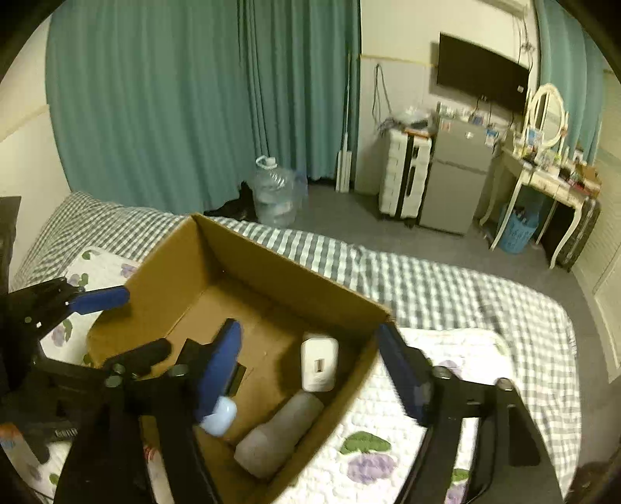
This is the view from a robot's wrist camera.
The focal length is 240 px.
depth at the white cylinder at (280, 432): 6.6 inches.
the spot at (179, 384) camera distance: 2.7 inches.
distance from camera to the soft bed at (446, 279): 12.5 inches.
camera range to the spot at (171, 121): 40.3 inches.
distance camera to the white charger at (319, 363): 7.4 inches.
measured distance the soft bed at (446, 279) to the white charger at (319, 363): 9.6 inches.
the spot at (171, 121) to the white cylinder at (280, 432) straight line: 58.3 inches.
